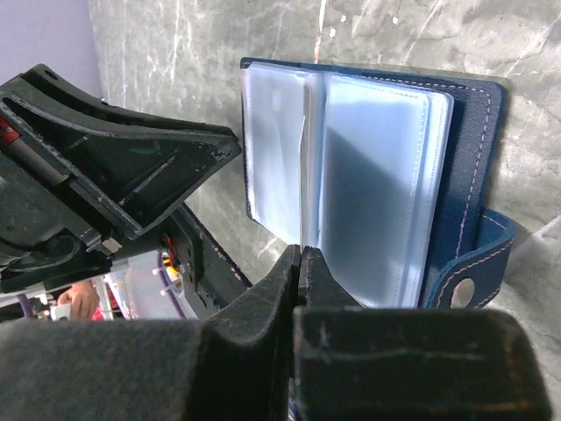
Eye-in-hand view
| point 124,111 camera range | 24.6 centimetres |
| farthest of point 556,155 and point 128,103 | point 128,103 |
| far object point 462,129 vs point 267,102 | point 267,102 |
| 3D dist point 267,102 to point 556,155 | 13.8 centimetres |
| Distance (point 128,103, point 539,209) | 48.9 centimetres |
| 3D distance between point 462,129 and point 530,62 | 2.7 centimetres |
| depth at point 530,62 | 10.2 centimetres |
